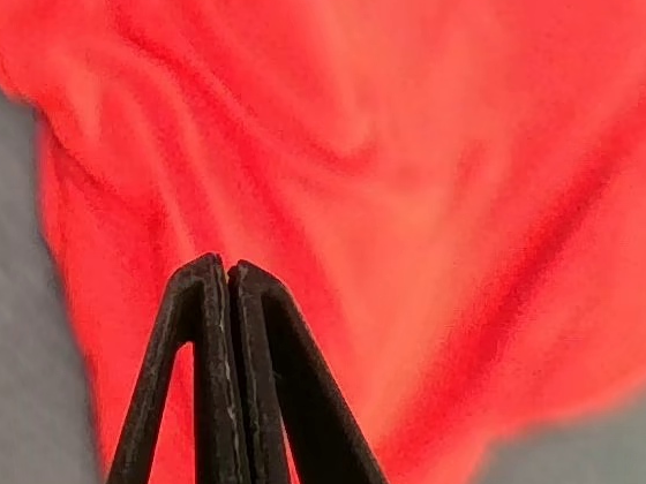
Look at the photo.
Depth estimate for point 375,304, please.
Looks like 30.7 cm.
Is point 62,20 nearer the camera than point 555,108, or is it the reverse?
Point 62,20 is the nearer one.
Please report the distance between the lens and point 34,470.
I'd estimate 25.0 cm.
How far back from the lens is point 486,6?
Somewhere near 31.8 cm.
the camera and point 609,120 more than 65 cm apart? True or false?
False
From this vantage point, how far off is point 89,219?
23.9 cm from the camera.
How far are point 555,108 and point 609,120 from each other?
Estimated: 3.1 cm.
